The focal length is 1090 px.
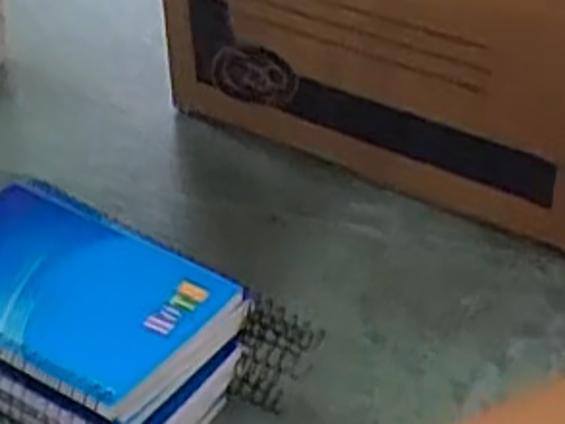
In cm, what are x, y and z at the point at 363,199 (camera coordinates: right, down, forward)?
(4.5, -0.7, 60.7)

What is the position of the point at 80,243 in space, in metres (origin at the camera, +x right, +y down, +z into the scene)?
(-0.085, 0.013, 0.459)

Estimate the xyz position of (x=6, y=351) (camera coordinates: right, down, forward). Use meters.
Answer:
(-0.106, 0.054, 0.416)

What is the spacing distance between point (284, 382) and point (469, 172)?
161mm

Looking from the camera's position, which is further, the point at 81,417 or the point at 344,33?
the point at 344,33

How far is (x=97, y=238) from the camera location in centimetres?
46.4

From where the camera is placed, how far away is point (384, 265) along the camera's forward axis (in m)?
0.561

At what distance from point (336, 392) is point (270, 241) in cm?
10.8

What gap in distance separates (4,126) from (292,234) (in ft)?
0.697

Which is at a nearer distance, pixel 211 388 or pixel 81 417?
pixel 81 417

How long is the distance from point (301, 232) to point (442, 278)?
3.16 inches

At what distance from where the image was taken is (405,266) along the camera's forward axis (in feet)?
1.836

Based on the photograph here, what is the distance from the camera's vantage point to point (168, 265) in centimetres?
45.0

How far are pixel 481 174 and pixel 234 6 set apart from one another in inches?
6.61

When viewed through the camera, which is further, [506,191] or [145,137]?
[145,137]

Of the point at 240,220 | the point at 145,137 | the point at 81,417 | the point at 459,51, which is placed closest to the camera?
the point at 81,417

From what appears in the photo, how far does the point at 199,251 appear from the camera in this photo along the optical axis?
58.3 cm

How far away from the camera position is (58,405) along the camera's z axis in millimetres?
405

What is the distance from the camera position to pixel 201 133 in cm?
65.0

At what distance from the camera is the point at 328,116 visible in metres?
0.614

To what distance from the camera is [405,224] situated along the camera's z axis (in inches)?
23.27

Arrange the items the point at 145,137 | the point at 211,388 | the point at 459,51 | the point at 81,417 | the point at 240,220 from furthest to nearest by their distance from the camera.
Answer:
the point at 145,137 → the point at 240,220 → the point at 459,51 → the point at 211,388 → the point at 81,417

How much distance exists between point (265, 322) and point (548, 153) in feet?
0.628
